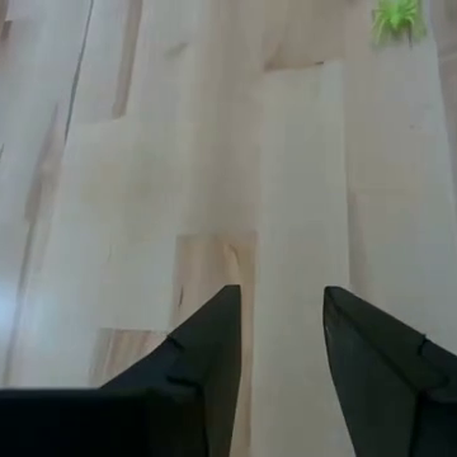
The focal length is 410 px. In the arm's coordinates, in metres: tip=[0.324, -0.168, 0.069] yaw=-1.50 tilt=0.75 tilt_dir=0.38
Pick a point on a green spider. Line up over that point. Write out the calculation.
Green spider: pixel (396, 23)
Where the gripper would land: (319, 335)
Gap right in the picture ≈ 0.051 m
Gap up in the picture ≈ 0.153 m
Picture right, in the arm's axes = (cos(yaw), sin(yaw)) = (cos(-1.50), sin(-1.50)) = (0.071, -0.997)
Picture up, in the arm's axes = (-sin(yaw), cos(yaw)) = (0.997, 0.071)
Move = gap right * picture right + gap up * picture up = 0.051 * (0.071, -0.997) + 0.153 * (0.997, 0.071) = (0.156, -0.040) m
Target = tip + move = (0.324, -0.168) + (0.156, -0.040) = (0.480, -0.208) m
Distance to move = sqrt(0.156^2 + (-0.040)^2) = 0.161 m
Lined up before moving (within 0.02 m)? 0.161 >= 0.02, so no
